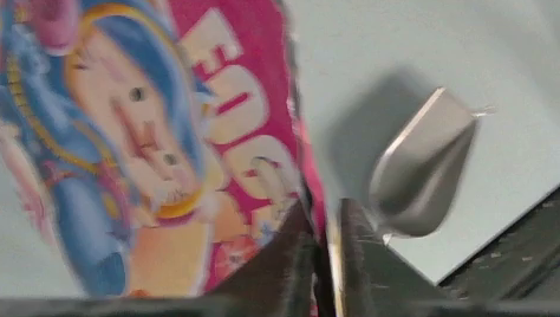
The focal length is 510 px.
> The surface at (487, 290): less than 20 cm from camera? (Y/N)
N.
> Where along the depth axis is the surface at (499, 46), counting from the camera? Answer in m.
Approx. 0.501 m.
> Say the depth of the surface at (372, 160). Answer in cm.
Approx. 45.2 cm.
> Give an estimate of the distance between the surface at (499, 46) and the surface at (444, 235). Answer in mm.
Approx. 205 mm.
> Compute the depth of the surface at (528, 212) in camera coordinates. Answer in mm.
Approx. 495 mm.
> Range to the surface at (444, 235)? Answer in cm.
Approx. 46.6 cm.
